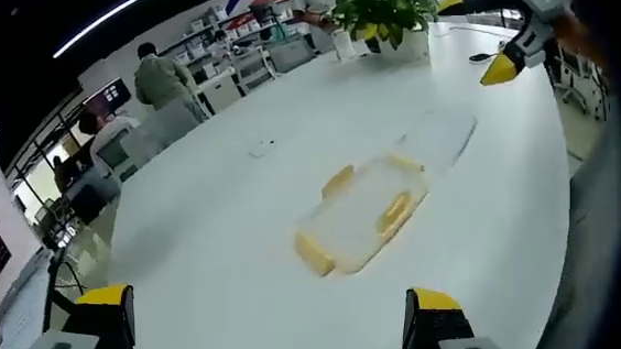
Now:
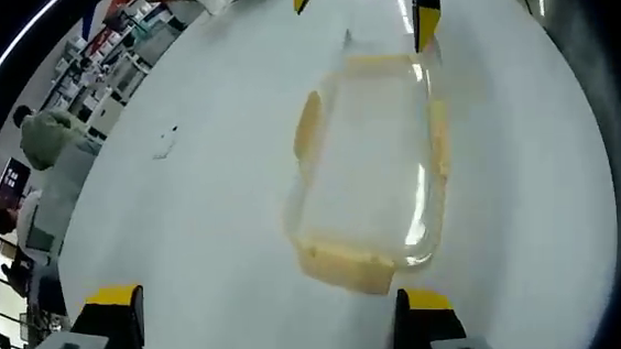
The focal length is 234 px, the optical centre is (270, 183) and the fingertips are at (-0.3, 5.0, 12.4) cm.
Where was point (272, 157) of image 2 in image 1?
[314, 190]
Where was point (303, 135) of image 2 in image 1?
[331, 185]
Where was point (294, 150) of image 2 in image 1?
[322, 190]
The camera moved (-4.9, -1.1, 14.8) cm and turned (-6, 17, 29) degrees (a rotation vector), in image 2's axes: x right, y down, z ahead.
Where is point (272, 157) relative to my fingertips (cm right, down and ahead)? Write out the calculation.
Match in image 1: (314, 190)
Lens distortion: small
With the camera's turn undone = (314, 190) rotated by (6, -17, -29) degrees = (239, 162)
Shift in x = 239 − 272 = -33 px
Pixels from centre = 239 − 270 = -31 px
Depth = (focal length × move right − pixels from centre × move ahead) ÷ shift = (234 × (-4.9) − (-31) × 14.8) ÷ (-33) = (-1146.6 − (-458.8)) ÷ (-33) = -687.8 ÷ (-33) = 20.8 cm
Right of the camera = (x − centre x) × depth ÷ focal length = (272 − 270) × 20.8 ÷ 234 = 0.2 cm
Down from the camera = (y − centre y) × depth ÷ focal length = (157 − 183) × 20.8 ÷ 234 = -2.3 cm
From the fingertips = (right, down, depth) − fingertips = (0.2, -2.3, 20.8) − (-0.3, 5.0, 12.4) = (0.5, -7.3, 8.4) cm
Between the fingers? no
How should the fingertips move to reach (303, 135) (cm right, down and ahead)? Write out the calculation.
Match in image 1: (331, 185)
Lens distortion: small
With the camera's turn undone = (331, 185) rotated by (6, -17, -29) degrees = (251, 149)
Shift in x = 251 − 303 = -52 px
Pixels from centre = 251 − 270 = -19 px
Depth = (focal length × move right − pixels from centre × move ahead) ÷ shift = (234 × (-4.9) − (-19) × 14.8) ÷ (-52) = (-1146.6 − (-281.2)) ÷ (-52) = -865.4 ÷ (-52) = 16.6 cm
Right of the camera = (x − centre x) × depth ÷ focal length = (303 − 270) × 16.6 ÷ 234 = 2.3 cm
Down from the camera = (y − centre y) × depth ÷ focal length = (135 − 183) × 16.6 ÷ 234 = -3.4 cm
From the fingertips = (right, down, depth) − fingertips = (2.3, -3.4, 16.6) − (-0.3, 5.0, 12.4) = (2.6, -8.4, 4.2) cm
Between the fingers? no
